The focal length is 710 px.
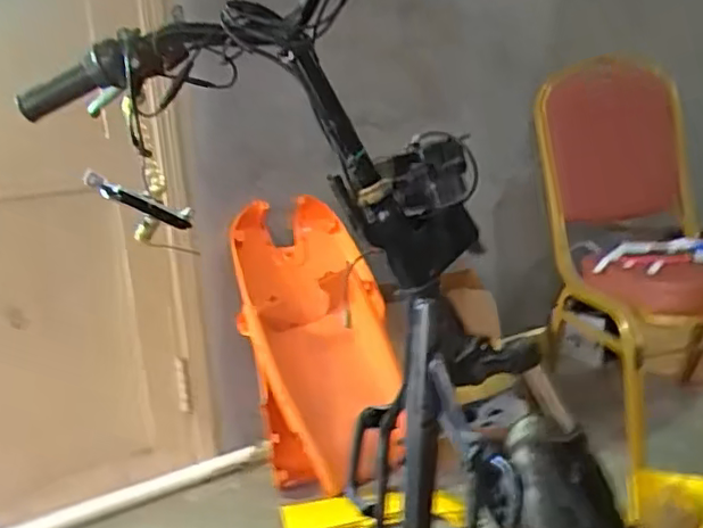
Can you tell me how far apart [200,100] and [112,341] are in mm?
549

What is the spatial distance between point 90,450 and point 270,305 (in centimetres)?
50.5

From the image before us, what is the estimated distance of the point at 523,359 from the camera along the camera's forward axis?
882mm

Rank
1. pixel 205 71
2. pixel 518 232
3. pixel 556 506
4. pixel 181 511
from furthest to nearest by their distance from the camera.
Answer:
pixel 518 232 > pixel 181 511 > pixel 556 506 > pixel 205 71

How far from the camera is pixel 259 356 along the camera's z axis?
1441mm

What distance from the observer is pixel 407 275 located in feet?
2.89

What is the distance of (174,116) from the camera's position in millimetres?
1443

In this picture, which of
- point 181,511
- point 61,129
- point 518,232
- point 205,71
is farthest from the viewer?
point 518,232

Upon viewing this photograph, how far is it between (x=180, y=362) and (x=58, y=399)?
0.26 m

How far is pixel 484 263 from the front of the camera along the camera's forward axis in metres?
1.77

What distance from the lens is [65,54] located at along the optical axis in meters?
1.47

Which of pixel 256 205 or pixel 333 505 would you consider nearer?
pixel 333 505

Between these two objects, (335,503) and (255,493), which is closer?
(335,503)

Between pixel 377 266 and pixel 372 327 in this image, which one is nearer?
pixel 372 327

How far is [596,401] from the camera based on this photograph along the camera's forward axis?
2.10 meters

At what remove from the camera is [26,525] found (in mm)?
1393

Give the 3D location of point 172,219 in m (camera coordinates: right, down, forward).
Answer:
(-0.200, -0.050, 0.789)

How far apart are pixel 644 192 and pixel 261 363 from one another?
95.5 centimetres

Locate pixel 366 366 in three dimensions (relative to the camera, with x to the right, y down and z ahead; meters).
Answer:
(0.032, 0.212, 1.457)

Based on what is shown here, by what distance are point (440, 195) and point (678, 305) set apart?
0.73 meters

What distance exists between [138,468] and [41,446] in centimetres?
20.5

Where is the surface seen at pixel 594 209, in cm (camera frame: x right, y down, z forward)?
(58.6, -13.0, 170.8)

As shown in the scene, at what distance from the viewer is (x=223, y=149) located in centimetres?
157.9
